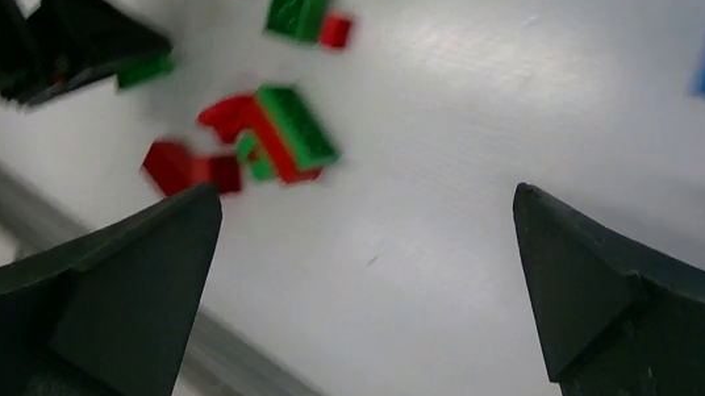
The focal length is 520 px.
- How far forward of the tool tip is the green brick at pixel <290, 113>, along the tool axis? Roughly is fine.
- about 15 centimeters
- Align with the green brick at pixel <290, 113>: left or right?
- left
